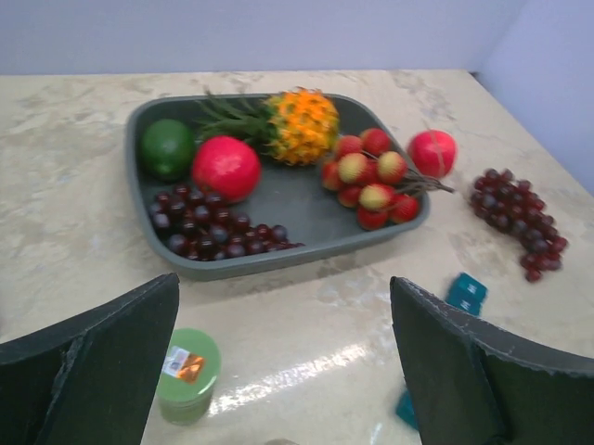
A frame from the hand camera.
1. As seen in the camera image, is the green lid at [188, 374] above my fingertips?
No
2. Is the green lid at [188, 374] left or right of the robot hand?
Left
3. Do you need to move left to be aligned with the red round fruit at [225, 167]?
Yes
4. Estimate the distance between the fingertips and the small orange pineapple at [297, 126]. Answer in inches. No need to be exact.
13 in
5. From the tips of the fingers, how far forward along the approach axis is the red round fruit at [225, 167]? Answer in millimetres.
235 mm
